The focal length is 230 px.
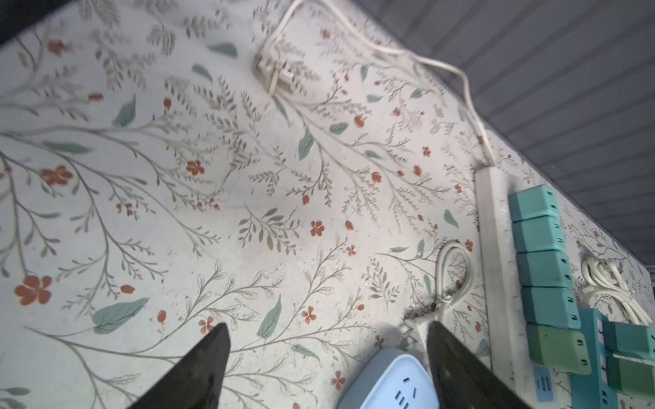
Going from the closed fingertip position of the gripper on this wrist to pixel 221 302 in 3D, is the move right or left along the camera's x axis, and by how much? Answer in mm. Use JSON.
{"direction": "left", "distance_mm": 89}

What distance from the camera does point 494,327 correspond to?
0.992 feet

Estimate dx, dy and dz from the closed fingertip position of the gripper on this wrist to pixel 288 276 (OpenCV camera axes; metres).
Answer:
(-0.037, 0.014, 0.128)

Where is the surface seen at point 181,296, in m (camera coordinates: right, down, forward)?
(-0.118, 0.069, 0.185)

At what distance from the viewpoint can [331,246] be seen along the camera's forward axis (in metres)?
0.248

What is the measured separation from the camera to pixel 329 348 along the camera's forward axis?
0.726 ft

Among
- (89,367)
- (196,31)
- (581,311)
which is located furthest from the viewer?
(581,311)

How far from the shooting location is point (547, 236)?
29.7 cm

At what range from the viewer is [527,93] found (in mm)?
409

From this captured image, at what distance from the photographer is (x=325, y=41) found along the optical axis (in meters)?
0.318

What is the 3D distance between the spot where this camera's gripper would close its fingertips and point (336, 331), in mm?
150

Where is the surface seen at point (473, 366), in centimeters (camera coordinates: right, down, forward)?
(4.3, 4.5, 6.8)

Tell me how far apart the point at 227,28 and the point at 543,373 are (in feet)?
1.797

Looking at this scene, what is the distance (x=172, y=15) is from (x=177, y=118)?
4.41 inches

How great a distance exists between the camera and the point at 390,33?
419 mm

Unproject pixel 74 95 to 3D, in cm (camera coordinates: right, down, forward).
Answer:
(-20.9, -8.4, 18.9)

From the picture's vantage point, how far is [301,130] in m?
0.268

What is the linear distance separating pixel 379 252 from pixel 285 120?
0.179 metres

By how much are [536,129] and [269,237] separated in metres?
0.547

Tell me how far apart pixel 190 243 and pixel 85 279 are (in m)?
0.068

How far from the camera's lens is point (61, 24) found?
0.198 metres

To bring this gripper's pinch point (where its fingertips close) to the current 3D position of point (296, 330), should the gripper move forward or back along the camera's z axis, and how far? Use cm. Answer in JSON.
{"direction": "forward", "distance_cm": 11.9}

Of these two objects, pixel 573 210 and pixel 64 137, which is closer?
pixel 64 137

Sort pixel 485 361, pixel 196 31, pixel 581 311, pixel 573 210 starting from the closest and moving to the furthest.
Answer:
pixel 196 31 → pixel 485 361 → pixel 581 311 → pixel 573 210

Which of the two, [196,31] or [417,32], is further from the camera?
[417,32]

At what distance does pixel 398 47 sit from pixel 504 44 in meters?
0.165
